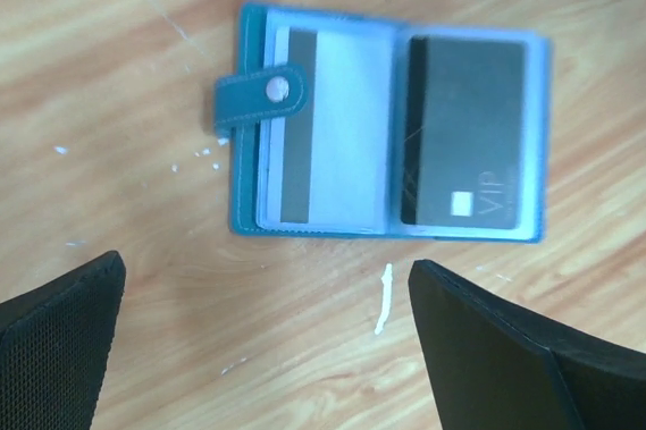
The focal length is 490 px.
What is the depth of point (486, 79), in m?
0.221
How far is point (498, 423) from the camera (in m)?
0.094
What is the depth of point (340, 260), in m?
0.232
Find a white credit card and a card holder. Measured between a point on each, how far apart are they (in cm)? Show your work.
White credit card: pixel (323, 148), depth: about 21.9 cm
Card holder: pixel (383, 114), depth: about 22.4 cm
Difference in the image plane: about 3.2 cm
Depth difference = 22.4 - 21.9 = 0.5 cm
Total distance = sqrt(difference in the image plane^2 + depth difference^2) = sqrt(3.2^2 + 0.5^2) = 3.2 cm
